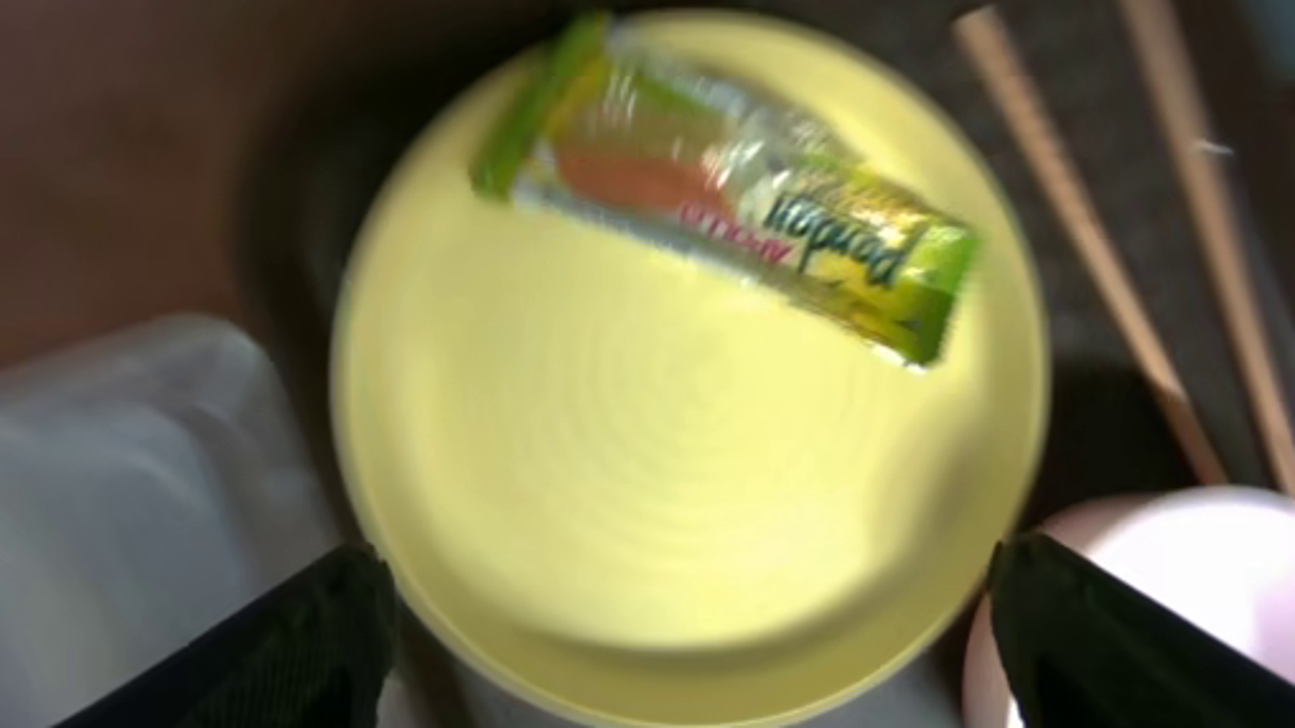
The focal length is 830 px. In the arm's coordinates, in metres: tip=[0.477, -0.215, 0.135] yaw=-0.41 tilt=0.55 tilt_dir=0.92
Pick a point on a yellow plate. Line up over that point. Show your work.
Yellow plate: pixel (685, 505)
Spot straight below the gripper: (607, 452)
Gap right in the image ≈ 0.022 m
Gap up in the image ≈ -0.015 m
Image right, in the arm's axes = (cos(yaw), sin(yaw)) = (cos(-0.41), sin(-0.41)) = (0.917, -0.399)
Image up, in the arm's axes = (-sin(yaw), cos(yaw)) = (0.399, 0.917)
Move = gap right × image right + gap up × image up = 0.022 × (0.917, -0.399) + (-0.015) × (0.399, 0.917) = (0.014, -0.023) m
Target = tip + move = (0.477, -0.215) + (0.014, -0.023) = (0.491, -0.238) m
Length of the move = √(0.014² + (-0.023)²) = 0.027 m
Lined up already (within 0.02 m)? 0.027 ≥ 0.02, so no
